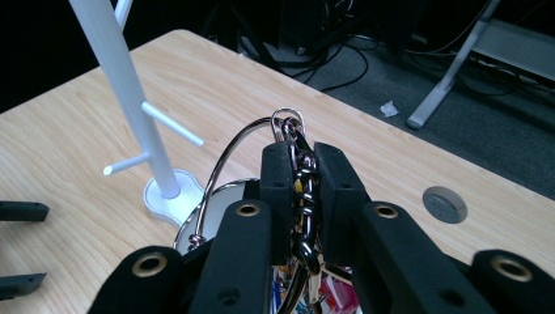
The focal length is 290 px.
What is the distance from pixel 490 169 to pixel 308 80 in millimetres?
936

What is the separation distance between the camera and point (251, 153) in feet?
1.192

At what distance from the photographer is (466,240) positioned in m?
0.299

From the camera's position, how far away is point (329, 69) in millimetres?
1601

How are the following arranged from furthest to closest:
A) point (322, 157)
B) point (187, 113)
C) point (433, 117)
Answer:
point (433, 117) → point (187, 113) → point (322, 157)

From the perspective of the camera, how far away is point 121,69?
18.9 centimetres

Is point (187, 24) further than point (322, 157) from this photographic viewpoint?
Yes

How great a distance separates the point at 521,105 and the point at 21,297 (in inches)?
77.48

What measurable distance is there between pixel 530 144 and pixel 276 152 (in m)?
1.668

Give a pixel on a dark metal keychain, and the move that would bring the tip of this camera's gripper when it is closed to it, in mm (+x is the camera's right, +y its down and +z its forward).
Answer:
(300,190), offset (-1, 5, -19)

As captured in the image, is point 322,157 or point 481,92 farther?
point 481,92

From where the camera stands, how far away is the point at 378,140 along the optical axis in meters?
0.386

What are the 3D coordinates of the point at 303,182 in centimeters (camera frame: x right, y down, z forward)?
(0.9, 0.9, 9.5)

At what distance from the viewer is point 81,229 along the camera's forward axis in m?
0.294

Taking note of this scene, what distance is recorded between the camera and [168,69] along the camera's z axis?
1.545 ft

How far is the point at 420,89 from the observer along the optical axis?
150.9cm

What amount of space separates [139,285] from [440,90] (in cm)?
168.4

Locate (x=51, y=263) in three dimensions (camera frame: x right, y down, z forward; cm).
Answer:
(-21.7, 10.3, 27.2)
